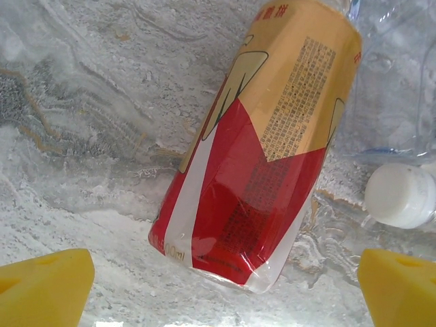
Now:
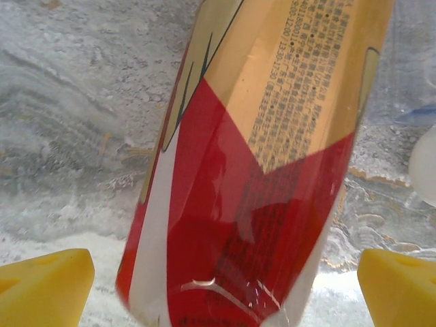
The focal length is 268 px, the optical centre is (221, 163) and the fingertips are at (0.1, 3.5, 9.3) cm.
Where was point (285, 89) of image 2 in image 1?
[286, 112]
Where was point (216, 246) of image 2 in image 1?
[231, 205]
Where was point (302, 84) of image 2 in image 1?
[296, 111]
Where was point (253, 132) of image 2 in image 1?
[263, 135]
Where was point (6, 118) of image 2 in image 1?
[68, 110]
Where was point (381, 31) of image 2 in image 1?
[345, 90]
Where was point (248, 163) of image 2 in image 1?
[258, 154]
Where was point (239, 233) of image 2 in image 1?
[246, 199]
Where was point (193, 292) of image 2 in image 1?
[210, 236]
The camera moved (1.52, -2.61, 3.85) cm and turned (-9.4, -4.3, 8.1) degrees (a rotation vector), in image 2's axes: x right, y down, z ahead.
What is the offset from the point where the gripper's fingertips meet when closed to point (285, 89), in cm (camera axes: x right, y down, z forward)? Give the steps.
Same point in image 1: (286, 112)
Lens distortion: small
With the camera's turn undone = (286, 112) rotated by (9.4, 4.3, -8.1) degrees = (300, 52)
Parallax in y = 52 - 89 = -37 px
Pixels from centre = 52 - 163 = -111 px
Depth = (focal length · move down - pixels from centre · move ahead) / parallax = (268 · (-2.61) - (-111) · 3.85) / (-37) = (-699.48 - (-427.35)) / (-37) = -272.13 / (-37) = 7.4 cm
Right of the camera = (x - centre x) · depth / focal length = (285 - 221) · 7.4 / 268 = 1.8 cm
Down from the camera = (y - centre y) · depth / focal length = (89 - 163) · 7.4 / 268 = -2.0 cm
From the fingertips = (right, down, depth) - fingertips = (1.8, -2.0, 7.4) - (0.1, 3.5, 9.3) = (1.7, -5.5, -1.9) cm
Would the fingertips close on that exact spot? no
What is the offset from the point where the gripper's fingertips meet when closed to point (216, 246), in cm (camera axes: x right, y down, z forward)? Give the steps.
Same point in image 1: (231, 205)
Lens distortion: small
With the camera's turn undone = (231, 205) rotated by (9.4, 4.3, -8.1) degrees = (254, 158)
Parallax in y = 158 - 246 = -88 px
Pixels from centre = 158 - 163 = -5 px
Depth = (focal length · move down - pixels from centre · move ahead) / parallax = (268 · (-2.61) - (-5) · 3.85) / (-88) = (-699.48 - (-19.25)) / (-88) = -680.23 / (-88) = 7.7 cm
Right of the camera = (x - centre x) · depth / focal length = (216 - 221) · 7.7 / 268 = -0.1 cm
Down from the camera = (y - centre y) · depth / focal length = (246 - 163) · 7.7 / 268 = 2.4 cm
From the fingertips = (right, down, depth) - fingertips = (-0.1, 2.4, 7.7) - (0.1, 3.5, 9.3) = (-0.2, -1.1, -1.6) cm
Would the fingertips close on that exact spot? maybe
